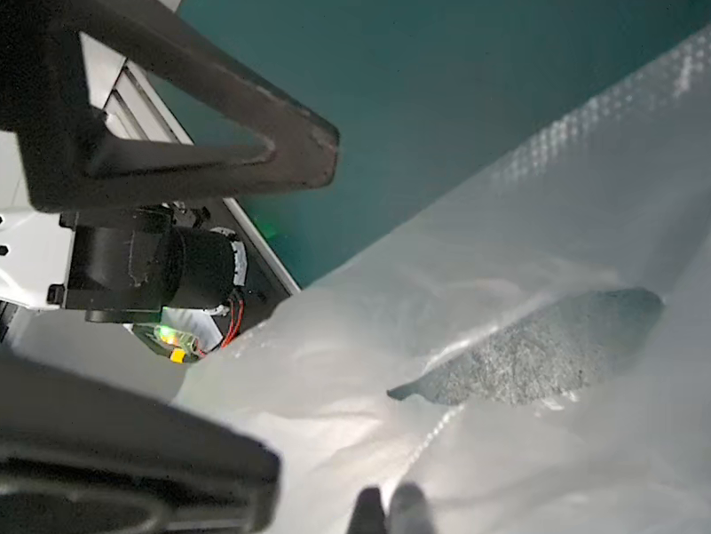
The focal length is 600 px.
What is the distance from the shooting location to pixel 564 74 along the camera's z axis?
0.354 meters

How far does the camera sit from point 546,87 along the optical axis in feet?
1.182

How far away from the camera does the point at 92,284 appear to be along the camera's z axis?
1.340 ft

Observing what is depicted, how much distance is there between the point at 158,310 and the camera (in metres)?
0.429

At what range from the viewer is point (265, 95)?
12.7 centimetres

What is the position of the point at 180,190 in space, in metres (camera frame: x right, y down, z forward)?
(-0.042, -0.018, 0.144)

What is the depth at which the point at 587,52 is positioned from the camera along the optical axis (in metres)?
0.345

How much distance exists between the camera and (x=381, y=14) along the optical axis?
0.450 m

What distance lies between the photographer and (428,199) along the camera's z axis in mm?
409

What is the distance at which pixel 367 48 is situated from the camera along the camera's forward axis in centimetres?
45.7

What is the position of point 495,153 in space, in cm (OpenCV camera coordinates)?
(9.2, -7.0, 38.1)

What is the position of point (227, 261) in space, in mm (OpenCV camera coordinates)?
(-102, -7, 487)
